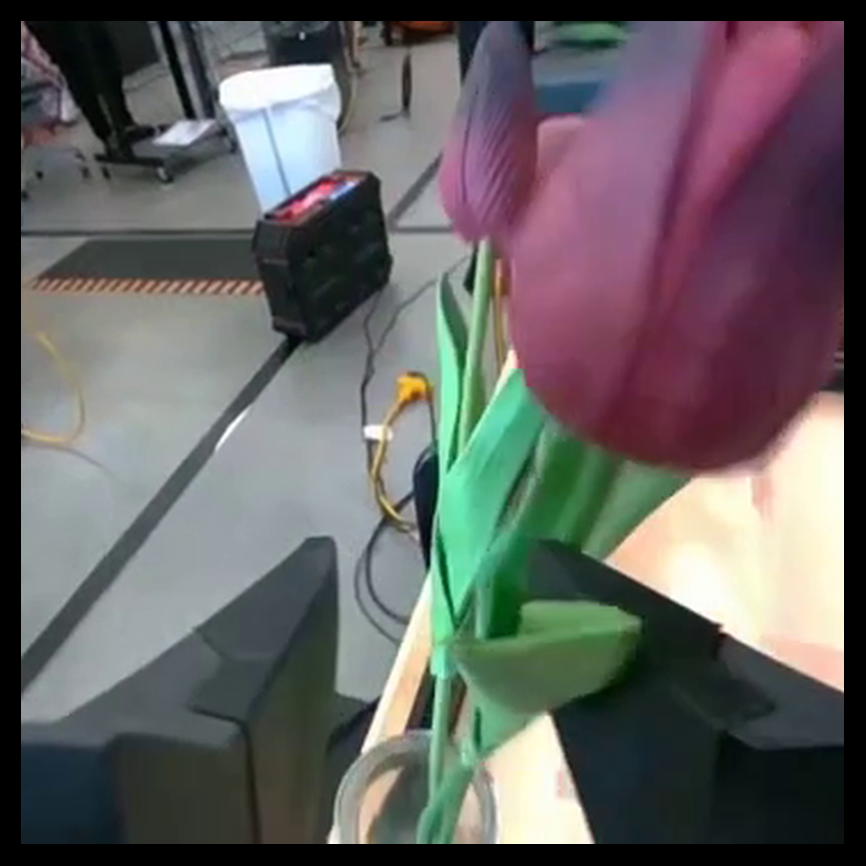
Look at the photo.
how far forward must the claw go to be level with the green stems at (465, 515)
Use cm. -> 6.0
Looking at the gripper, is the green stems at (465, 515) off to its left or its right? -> right
